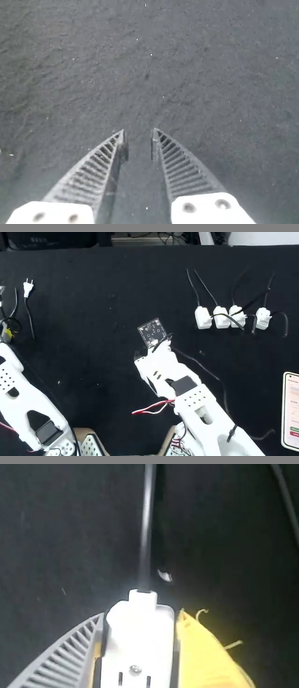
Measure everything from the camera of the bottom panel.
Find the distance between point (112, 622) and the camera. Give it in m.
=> Roughly 0.115 m
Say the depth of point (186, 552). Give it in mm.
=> Roughly 114 mm
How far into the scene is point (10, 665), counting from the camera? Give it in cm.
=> Roughly 14.4 cm
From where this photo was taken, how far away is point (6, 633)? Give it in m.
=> Roughly 0.139 m
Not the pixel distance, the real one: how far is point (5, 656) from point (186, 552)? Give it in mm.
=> Roughly 112 mm
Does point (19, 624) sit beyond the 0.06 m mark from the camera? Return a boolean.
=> True
